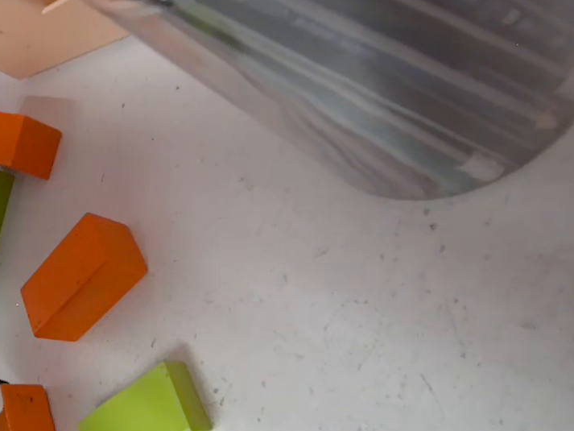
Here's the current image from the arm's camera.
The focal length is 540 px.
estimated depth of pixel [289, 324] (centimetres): 22.2
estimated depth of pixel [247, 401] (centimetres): 22.1
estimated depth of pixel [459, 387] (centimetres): 19.5
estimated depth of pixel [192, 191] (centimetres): 25.6
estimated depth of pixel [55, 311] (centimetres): 24.0
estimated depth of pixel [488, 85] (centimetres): 16.1
